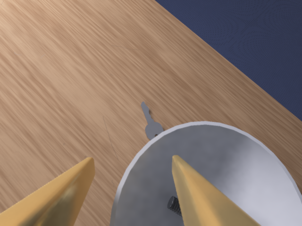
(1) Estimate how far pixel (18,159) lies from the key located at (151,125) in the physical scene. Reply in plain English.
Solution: Best guess: 5 inches.
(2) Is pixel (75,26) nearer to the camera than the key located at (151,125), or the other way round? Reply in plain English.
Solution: Looks like the key located at (151,125).
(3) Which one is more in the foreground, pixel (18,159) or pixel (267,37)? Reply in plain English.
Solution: Pretty sure it's pixel (18,159).
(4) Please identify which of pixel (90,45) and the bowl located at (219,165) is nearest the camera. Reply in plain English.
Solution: The bowl located at (219,165) is nearer the lens.
